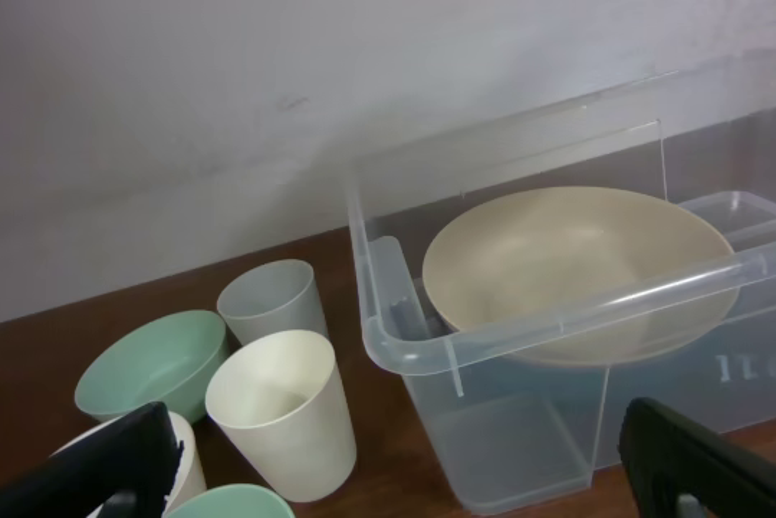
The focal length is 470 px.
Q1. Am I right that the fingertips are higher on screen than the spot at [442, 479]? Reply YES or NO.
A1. YES

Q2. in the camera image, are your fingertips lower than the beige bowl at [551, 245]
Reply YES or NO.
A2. YES

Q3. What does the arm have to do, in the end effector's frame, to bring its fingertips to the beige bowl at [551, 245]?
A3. right: 12.6 cm, down: 9.3 cm, forward: 29.5 cm

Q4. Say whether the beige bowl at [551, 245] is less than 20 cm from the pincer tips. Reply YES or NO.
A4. NO

